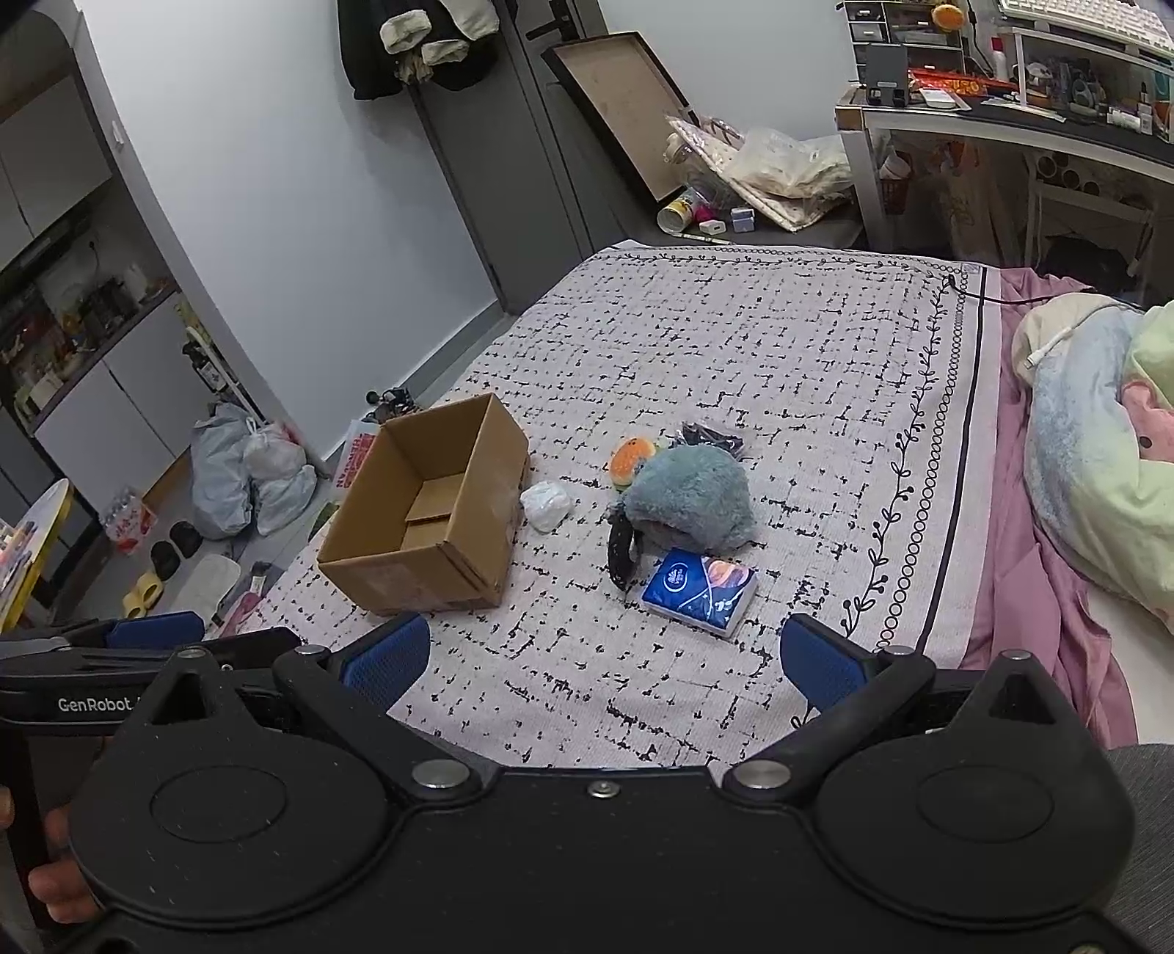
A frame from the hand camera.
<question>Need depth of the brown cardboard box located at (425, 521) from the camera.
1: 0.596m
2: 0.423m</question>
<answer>1: 0.596m</answer>
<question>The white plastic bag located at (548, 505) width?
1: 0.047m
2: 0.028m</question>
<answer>1: 0.047m</answer>
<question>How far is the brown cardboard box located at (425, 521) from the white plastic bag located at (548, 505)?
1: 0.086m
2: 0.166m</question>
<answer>2: 0.166m</answer>
